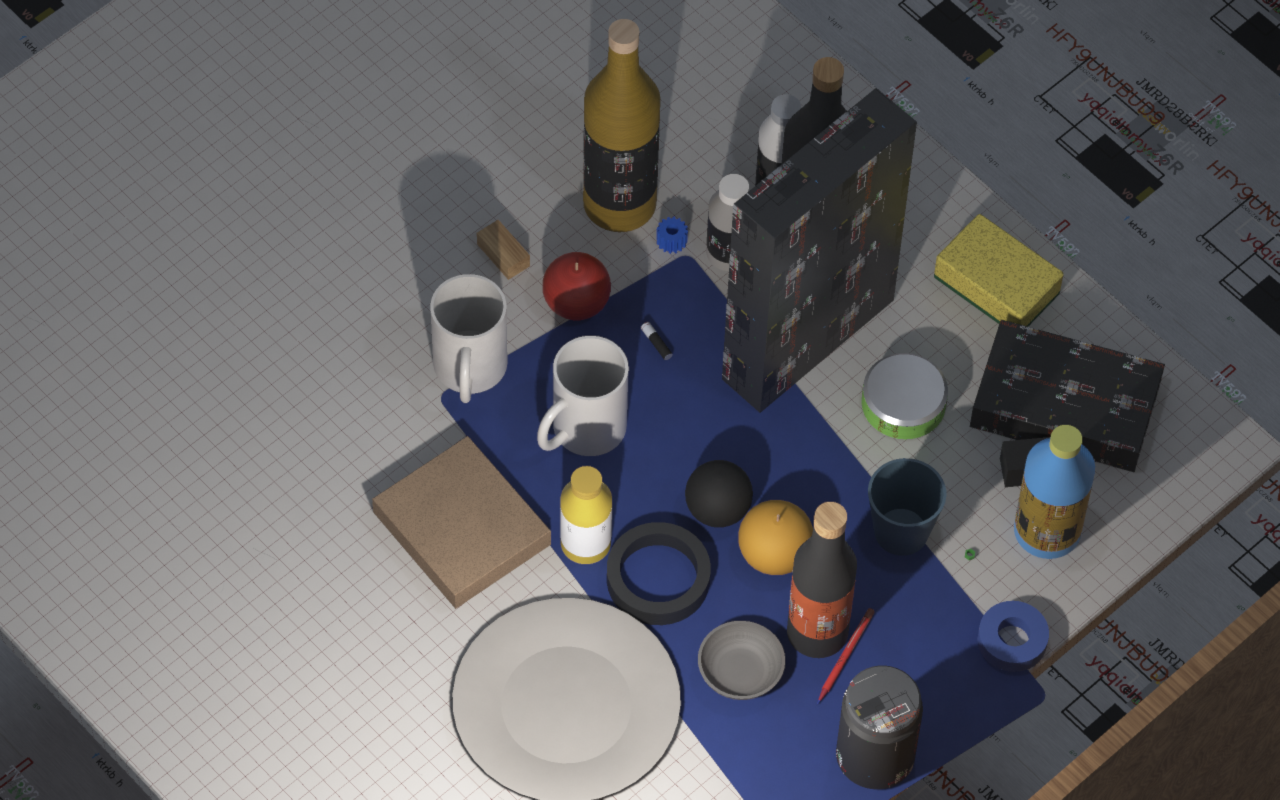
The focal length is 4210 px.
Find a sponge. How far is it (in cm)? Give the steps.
Location: (998, 273)
Opposite edges: (951, 241), (1045, 308)
Apparent size = sqrt((1045 - 951)^2 + (308 - 241)^2) = 115 px
True size: about 11.9 cm
Distance = focal length * true size / apparent size = 4210 * 11.9 / 115 = 435.6 cm
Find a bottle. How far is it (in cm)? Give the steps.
Location: (621, 137)
Opposite edges: (584, 124), (659, 126)
Apparent size = sqrt((659 - 584)^2 + (126 - 124)^2) = 75 px
True size: about 7.6 cm
Distance = focal length * true size / apparent size = 4210 * 7.6 / 75 = 426.6 cm
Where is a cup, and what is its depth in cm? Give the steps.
Location: (905, 504)
Opposite edges: (901, 458), (916, 551)
Apparent size = sqrt((916 - 901)^2 + (551 - 458)^2) = 94 px
True size: about 9.2 cm
Distance = focal length * true size / apparent size = 4210 * 9.2 / 94 = 412.0 cm
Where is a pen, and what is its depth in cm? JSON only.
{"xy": [846, 653], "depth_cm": 407.9}
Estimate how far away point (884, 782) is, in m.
3.995
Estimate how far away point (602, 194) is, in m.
4.278
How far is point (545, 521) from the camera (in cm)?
415.6
